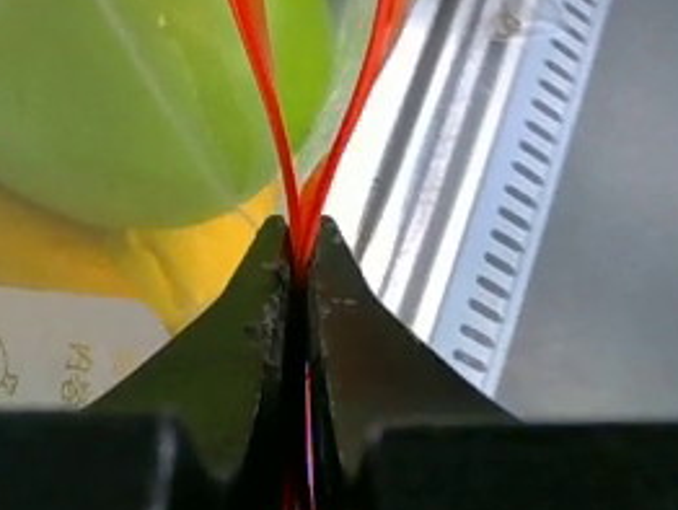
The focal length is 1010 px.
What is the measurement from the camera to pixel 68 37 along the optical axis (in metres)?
0.19

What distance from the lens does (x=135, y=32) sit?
7.41 inches

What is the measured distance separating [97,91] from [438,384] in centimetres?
12.4

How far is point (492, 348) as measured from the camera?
1.430ft

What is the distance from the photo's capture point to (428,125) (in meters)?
0.43

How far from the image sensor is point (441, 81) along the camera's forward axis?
1.422ft

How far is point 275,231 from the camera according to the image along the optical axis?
0.14 meters

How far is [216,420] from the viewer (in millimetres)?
81

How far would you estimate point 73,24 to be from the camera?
0.19 meters

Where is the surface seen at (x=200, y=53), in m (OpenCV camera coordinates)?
(-0.026, -0.038, 0.186)

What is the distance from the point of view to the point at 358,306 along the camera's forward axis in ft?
0.36

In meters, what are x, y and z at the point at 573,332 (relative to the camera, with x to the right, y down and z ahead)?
(0.104, 0.033, 0.460)

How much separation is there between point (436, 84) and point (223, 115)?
257mm

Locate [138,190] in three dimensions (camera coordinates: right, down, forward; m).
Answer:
(-0.039, -0.013, 0.195)

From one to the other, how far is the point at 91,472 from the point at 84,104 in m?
0.17

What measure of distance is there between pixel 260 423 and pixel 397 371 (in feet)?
0.05
